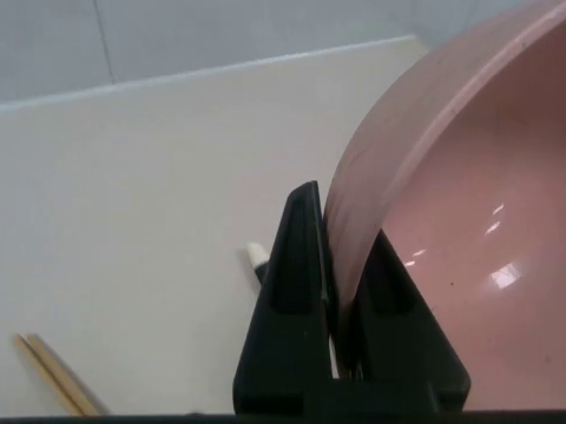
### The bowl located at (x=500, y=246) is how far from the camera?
Its depth is about 5.8 inches.

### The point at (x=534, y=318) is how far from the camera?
Its depth is about 5.7 inches.

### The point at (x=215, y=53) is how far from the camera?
Its depth is about 22.9 inches.

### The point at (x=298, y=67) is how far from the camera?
Its depth is about 25.7 inches.

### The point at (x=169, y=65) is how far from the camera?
Its depth is about 21.7 inches.

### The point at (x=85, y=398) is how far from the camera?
Its depth is about 11.2 inches.

